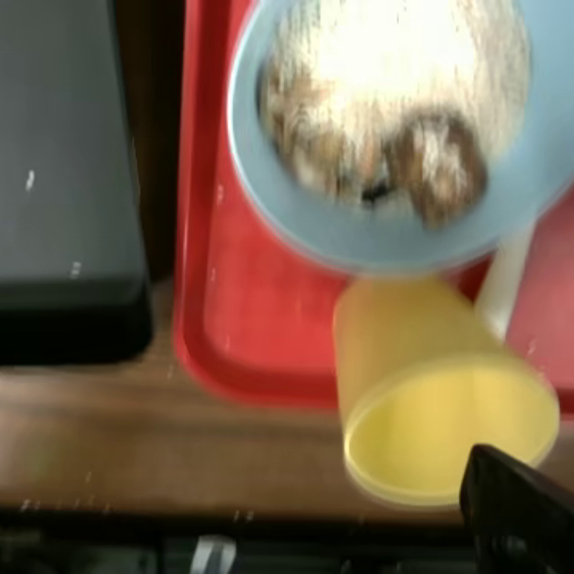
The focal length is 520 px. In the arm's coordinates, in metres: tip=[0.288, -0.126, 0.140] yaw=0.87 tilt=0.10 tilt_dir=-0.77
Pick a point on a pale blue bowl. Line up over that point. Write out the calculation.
Pale blue bowl: pixel (365, 244)
Going straight down, the gripper lands at: (220, 183)
Error right in the image ~ 0.056 m
Error up in the image ~ -0.010 m
Image right, in the arm's axes = (cos(yaw), sin(yaw)) = (cos(0.87), sin(0.87)) = (0.645, 0.764)
Image up, in the arm's axes = (-sin(yaw), cos(yaw)) = (-0.764, 0.645)
Move = error right * image right + error up * image up = 0.056 * (0.645, 0.764) + (-0.010) * (-0.764, 0.645) = (0.044, 0.036) m
Goal = tip + move = (0.288, -0.126) + (0.044, 0.036) = (0.332, -0.090) m
Length of the move = sqrt(0.044**2 + 0.036**2) = 0.057 m
Lined up before the move (within 0.02 m)? 0.057 >= 0.02, so no
